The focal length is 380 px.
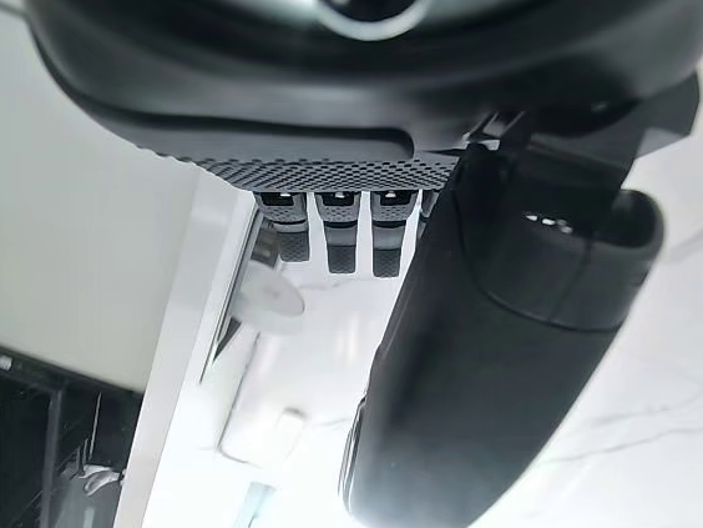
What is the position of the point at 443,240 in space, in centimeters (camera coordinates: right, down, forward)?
(1.7, -0.4, 6.7)

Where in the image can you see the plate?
(266, 295)

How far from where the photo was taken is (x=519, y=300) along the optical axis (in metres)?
0.062

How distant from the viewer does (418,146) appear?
0.064 meters

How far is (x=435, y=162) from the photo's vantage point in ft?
0.290

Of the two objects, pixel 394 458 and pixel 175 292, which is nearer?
pixel 394 458

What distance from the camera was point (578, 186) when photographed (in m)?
0.055

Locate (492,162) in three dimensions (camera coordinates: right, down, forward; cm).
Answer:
(2.3, -1.7, 6.1)

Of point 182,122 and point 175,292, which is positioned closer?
point 182,122

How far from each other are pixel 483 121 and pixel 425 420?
0.058 m

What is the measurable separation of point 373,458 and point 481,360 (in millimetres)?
37

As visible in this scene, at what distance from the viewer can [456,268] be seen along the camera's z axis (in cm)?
6.5

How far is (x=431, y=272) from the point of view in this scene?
0.227 ft

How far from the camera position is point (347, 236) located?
19.2 centimetres

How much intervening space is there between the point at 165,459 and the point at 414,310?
0.554 m

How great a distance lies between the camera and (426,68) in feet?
0.164

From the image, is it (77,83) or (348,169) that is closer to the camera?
(77,83)

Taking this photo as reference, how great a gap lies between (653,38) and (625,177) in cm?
1.8
